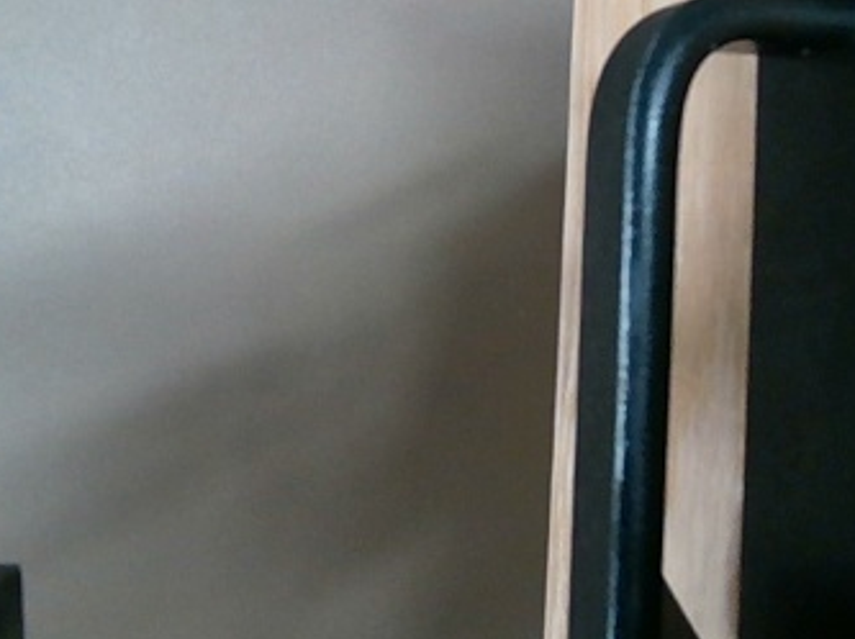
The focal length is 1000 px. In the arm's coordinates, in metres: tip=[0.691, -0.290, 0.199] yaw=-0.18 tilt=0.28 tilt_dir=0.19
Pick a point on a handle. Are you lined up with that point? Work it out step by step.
Handle: at (635, 355)
Going straight down, the gripper lands at: (199, 330)
Offset right in the image ≈ 0.027 m
Offset up in the image ≈ 0.040 m (measured parallel to the ground, though from here the point appears below the landing spot)
Image right, in the arm's axes = (cos(yaw), sin(yaw)) = (cos(-0.18), sin(-0.18)) = (0.984, -0.179)
Image up, in the arm's axes = (-sin(yaw), cos(yaw)) = (0.179, 0.984)
Move = offset right × image right + offset up × image up = 0.027 × (0.984, -0.179) + 0.040 × (0.179, 0.984) = (0.034, 0.035) m
New position = tip + move = (0.691, -0.290) + (0.034, 0.035) = (0.725, -0.255) m
Distance to move = √(0.034² + 0.035²) = 0.049 m
Lined up (within 0.02 m)? 0.049 ≥ 0.02, so no
